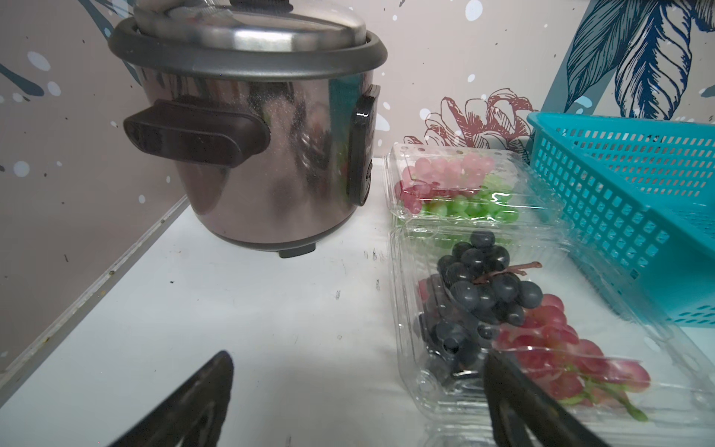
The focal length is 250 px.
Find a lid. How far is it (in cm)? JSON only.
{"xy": [249, 25], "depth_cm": 14.4}
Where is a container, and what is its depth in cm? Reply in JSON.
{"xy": [641, 342], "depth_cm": 21.9}
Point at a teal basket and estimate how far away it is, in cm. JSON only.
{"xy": [649, 227], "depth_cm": 19.7}
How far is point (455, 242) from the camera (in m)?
0.22
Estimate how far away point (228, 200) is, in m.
0.20
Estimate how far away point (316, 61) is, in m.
0.15
